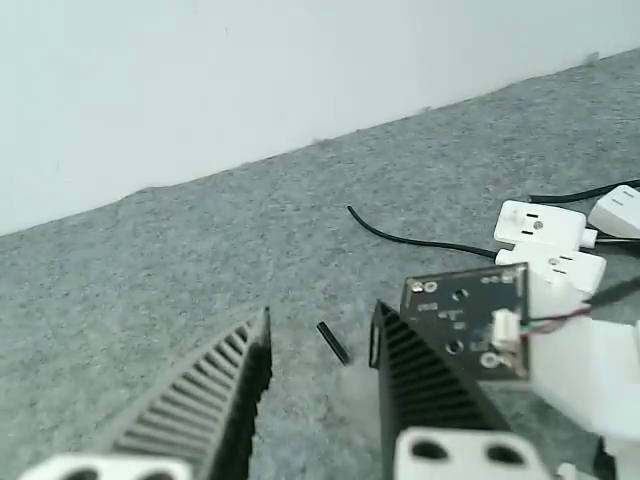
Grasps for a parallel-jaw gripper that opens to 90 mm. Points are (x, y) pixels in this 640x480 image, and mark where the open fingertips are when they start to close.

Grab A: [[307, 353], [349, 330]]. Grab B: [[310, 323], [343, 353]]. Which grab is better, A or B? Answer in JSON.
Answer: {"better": "A", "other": "finger_hits_object"}

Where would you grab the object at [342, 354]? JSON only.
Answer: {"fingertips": [[315, 363], [354, 337]]}

